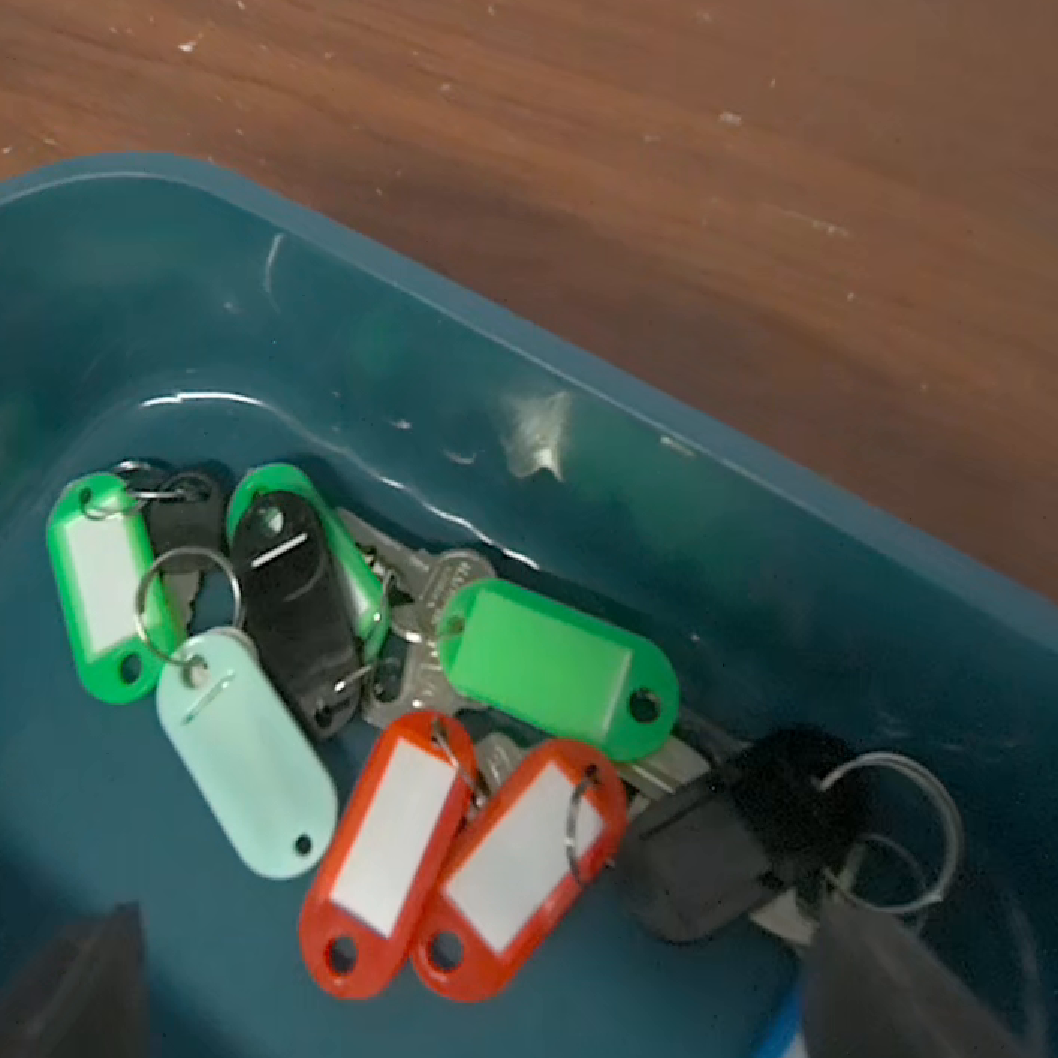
Looking at the red-tagged key located at [413, 793], how wide is it?
2 cm
depth of the red-tagged key located at [413, 793]
19 cm
